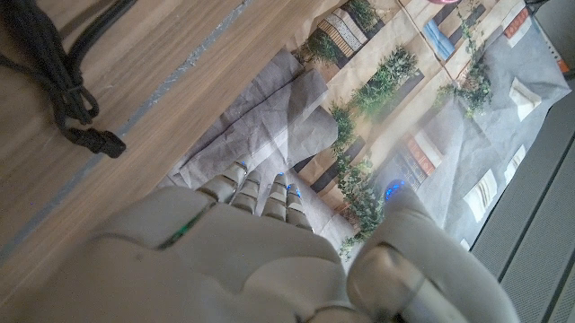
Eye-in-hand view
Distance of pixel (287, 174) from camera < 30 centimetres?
no
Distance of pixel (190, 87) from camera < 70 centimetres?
yes
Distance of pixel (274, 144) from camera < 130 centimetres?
yes
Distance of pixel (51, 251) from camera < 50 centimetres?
yes
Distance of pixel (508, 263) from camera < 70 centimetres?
no
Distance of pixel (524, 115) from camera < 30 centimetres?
no
